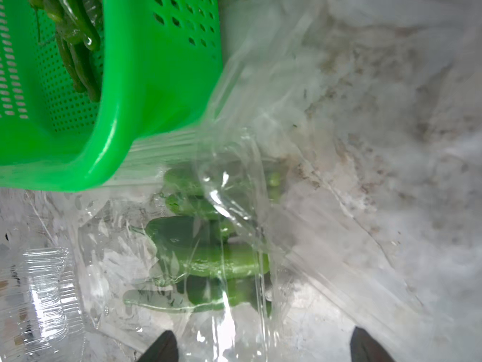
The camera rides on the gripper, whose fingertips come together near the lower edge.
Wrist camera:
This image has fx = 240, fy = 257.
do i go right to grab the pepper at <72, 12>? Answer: no
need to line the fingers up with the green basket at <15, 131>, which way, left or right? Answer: The answer is left.
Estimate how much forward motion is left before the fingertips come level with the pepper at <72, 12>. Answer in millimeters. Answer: That'd be 149 millimeters.
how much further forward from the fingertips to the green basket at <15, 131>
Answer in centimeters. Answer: About 23.8 centimeters along the axis.
